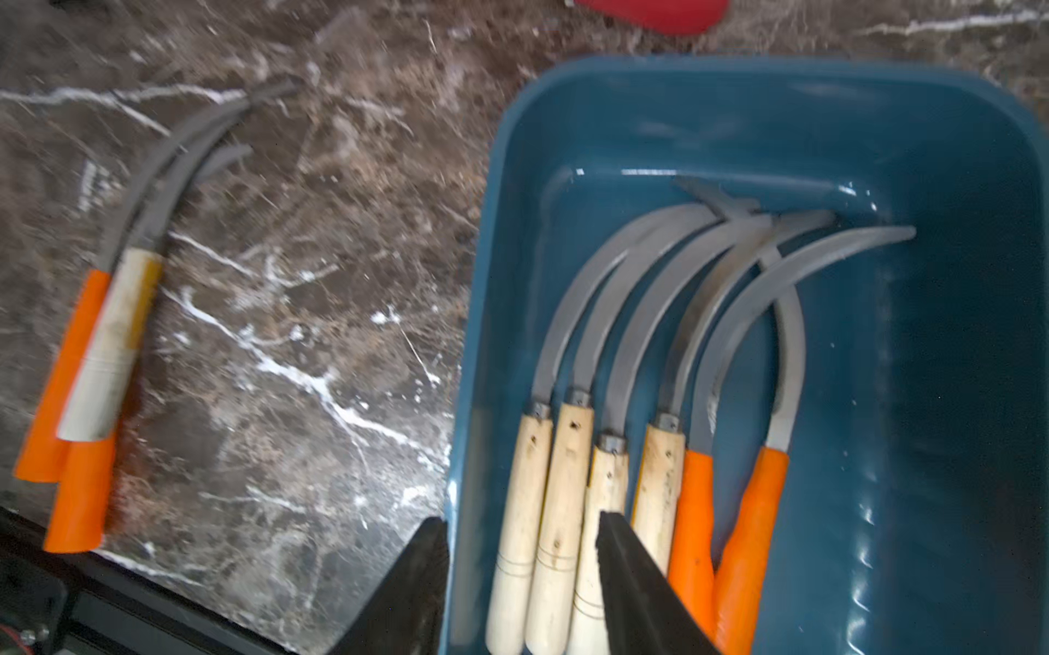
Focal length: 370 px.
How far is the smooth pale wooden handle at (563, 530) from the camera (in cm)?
21.8
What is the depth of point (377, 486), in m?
0.251
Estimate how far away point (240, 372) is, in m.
0.269
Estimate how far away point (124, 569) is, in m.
0.267
